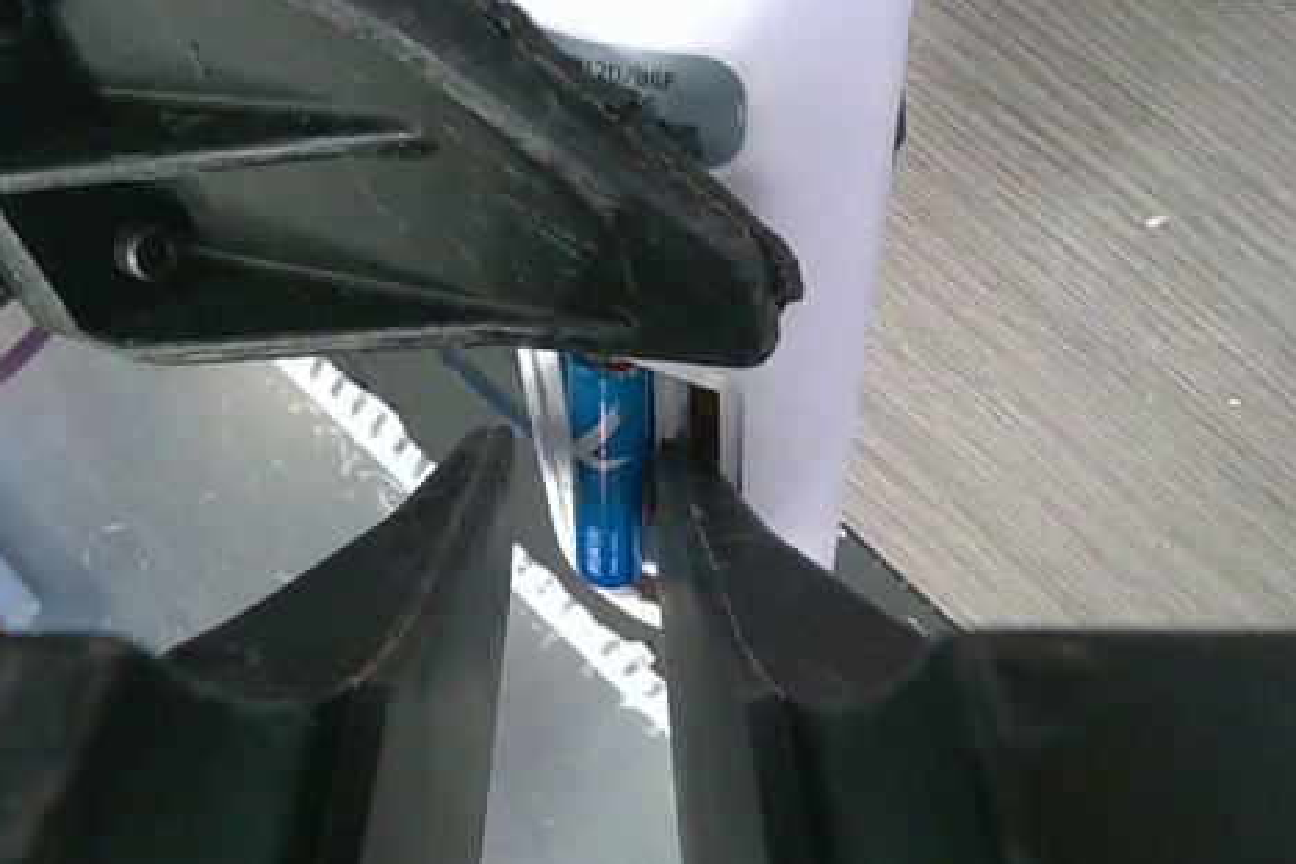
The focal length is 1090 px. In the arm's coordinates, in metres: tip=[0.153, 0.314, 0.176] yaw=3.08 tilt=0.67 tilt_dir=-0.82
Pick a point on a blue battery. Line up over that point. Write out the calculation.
Blue battery: at (607, 394)
Going straight down, the gripper lands at: (581, 456)
Offset right in the picture: about 0.011 m
Offset up in the picture: about 0.019 m
Picture right, in the arm's axes = (cos(yaw), sin(yaw)) = (cos(3.08), sin(3.08)) = (-0.998, 0.062)
Picture up, in the arm's axes = (-sin(yaw), cos(yaw)) = (-0.062, -0.998)
Move = offset right * picture right + offset up * picture up = 0.011 * (-0.998, 0.062) + 0.019 * (-0.062, -0.998) = (-0.012, -0.018) m
New position = tip + move = (0.153, 0.314) + (-0.012, -0.018) = (0.141, 0.296) m
Distance to move = sqrt((-0.012)^2 + (-0.018)^2) = 0.022 m
Lined up already (within 0.02 m)? 0.022 >= 0.02, so no
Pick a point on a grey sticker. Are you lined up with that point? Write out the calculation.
Grey sticker: at (693, 92)
Going straight down, the gripper lands at: (581, 456)
Offset right in the picture: about 0.027 m
Offset up in the picture: about 0.059 m
Picture right, in the arm's axes = (cos(yaw), sin(yaw)) = (cos(3.08), sin(3.08)) = (-0.998, 0.062)
Picture up, in the arm's axes = (-sin(yaw), cos(yaw)) = (-0.062, -0.998)
Move = offset right * picture right + offset up * picture up = 0.027 * (-0.998, 0.062) + 0.059 * (-0.062, -0.998) = (-0.031, -0.057) m
New position = tip + move = (0.153, 0.314) + (-0.031, -0.057) = (0.122, 0.257) m
Distance to move = sqrt((-0.031)^2 + (-0.057)^2) = 0.065 m
Lined up (within 0.02 m)? 0.065 >= 0.02, so no
